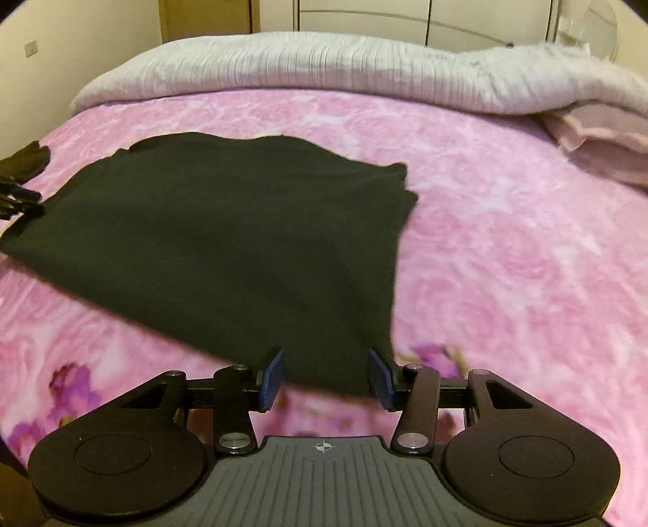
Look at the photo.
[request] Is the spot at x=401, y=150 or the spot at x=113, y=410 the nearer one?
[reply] the spot at x=113, y=410
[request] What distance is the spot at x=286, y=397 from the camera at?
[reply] about 17.1 cm
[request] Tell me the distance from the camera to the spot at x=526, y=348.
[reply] about 20.6 cm
